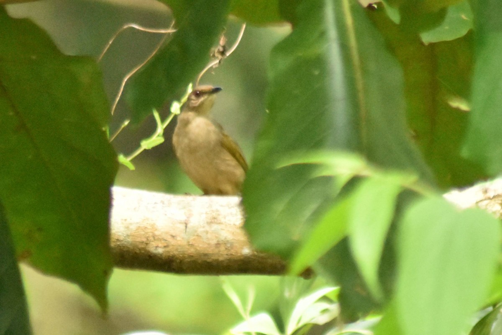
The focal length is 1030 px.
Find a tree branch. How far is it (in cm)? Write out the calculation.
Position in the image: (185, 234)
Opposite edges: (112, 219), (284, 263)
Apparent size = √((284 - 112)² + (263 - 219)²) = 178 px
Physical size ≈ 14.6 cm
Distance = focal length × physical size / apparent size = 1030 × 14.6 / 178 = 84.5 cm
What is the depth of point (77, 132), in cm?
66.9
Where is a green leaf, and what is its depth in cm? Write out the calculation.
Position in the image: (434, 98)
Opposite edges: (382, 10), (460, 185)
Apparent size = √((460 - 382)² + (185 - 10)²) = 192 px
Physical size ≈ 13.9 cm
Distance = focal length × physical size / apparent size = 1030 × 13.9 / 192 = 74.6 cm
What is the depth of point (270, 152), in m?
0.59
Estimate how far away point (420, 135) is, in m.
0.75
